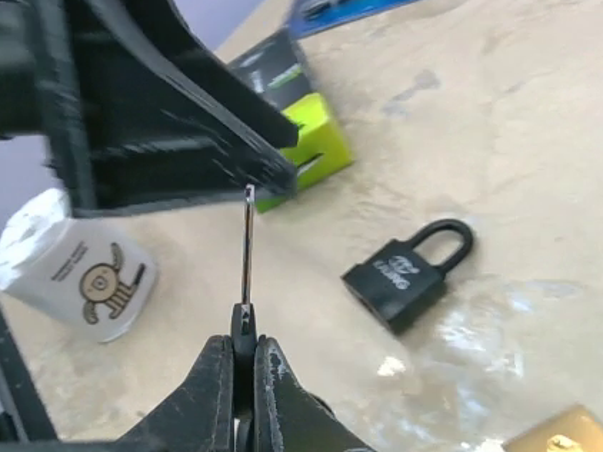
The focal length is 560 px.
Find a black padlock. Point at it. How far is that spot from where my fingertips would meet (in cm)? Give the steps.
Where the fingertips would meet: at (246, 349), depth ≈ 14.9 cm
Black padlock: at (393, 283), depth ≈ 36.6 cm
Ahead = object depth - fingertip depth = 36.6 - 14.9 = 21.7 cm
Right of the fingertips ≈ 9.4 cm
Down from the fingertips ≈ -1.7 cm
Straight-line distance = √(ahead² + right² + down²) = √(21.7² + 9.4² + (-1.7)²) = 23.7 cm
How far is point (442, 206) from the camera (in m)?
0.414
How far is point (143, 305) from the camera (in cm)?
53.1
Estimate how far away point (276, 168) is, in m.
0.212
